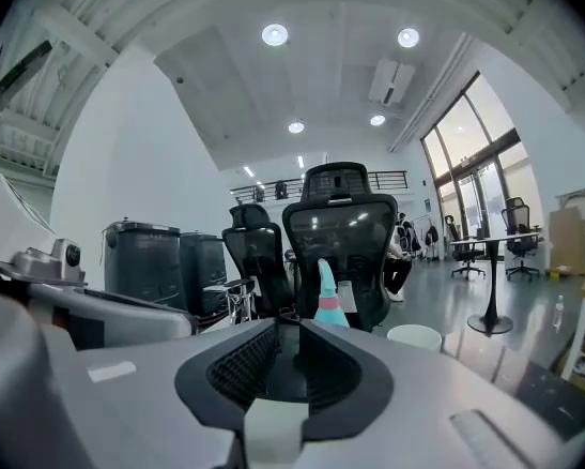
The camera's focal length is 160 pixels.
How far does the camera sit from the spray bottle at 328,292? It's 22.6 cm away.
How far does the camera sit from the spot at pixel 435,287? It's 204.6 cm away.
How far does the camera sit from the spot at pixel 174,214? It's 189.8 cm away.
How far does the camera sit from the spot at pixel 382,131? It's 503.2 cm away.
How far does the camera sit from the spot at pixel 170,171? It's 188.5 cm away.
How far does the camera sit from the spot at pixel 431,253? It's 401.3 cm away.
